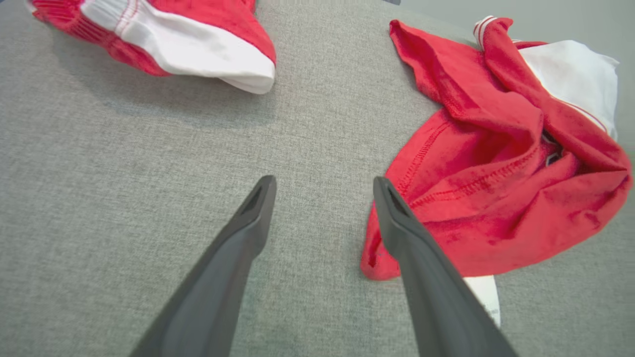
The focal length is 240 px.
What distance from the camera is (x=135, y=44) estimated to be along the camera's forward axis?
115 mm

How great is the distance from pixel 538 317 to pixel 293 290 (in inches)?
6.28

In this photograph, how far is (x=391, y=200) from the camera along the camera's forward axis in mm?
90

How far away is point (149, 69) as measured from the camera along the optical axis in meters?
0.13

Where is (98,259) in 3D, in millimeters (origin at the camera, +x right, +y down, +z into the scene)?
(-106, 43, 113)

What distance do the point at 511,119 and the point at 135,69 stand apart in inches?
10.73

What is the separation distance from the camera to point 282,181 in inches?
5.87

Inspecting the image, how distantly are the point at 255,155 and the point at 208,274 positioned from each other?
0.323 feet

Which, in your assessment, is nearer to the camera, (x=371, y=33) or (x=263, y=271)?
(x=263, y=271)

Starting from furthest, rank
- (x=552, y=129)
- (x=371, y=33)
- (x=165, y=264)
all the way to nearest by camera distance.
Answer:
(x=371, y=33)
(x=552, y=129)
(x=165, y=264)

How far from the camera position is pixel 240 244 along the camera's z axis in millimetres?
72

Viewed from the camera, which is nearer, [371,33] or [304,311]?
[304,311]

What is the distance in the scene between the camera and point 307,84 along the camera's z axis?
19.2 cm

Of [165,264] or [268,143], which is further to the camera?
[268,143]

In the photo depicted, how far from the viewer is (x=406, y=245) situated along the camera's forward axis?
75 mm

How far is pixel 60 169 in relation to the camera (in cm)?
12.6

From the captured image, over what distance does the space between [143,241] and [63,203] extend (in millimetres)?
48

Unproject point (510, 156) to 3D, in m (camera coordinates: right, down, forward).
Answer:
(0.134, -0.010, 0.164)

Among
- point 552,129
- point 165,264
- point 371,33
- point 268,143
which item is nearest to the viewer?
point 165,264

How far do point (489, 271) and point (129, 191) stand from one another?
21.7 centimetres

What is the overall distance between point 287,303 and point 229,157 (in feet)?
0.29

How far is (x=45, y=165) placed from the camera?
126mm

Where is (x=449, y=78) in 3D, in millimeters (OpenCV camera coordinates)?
(114, -79, 204)
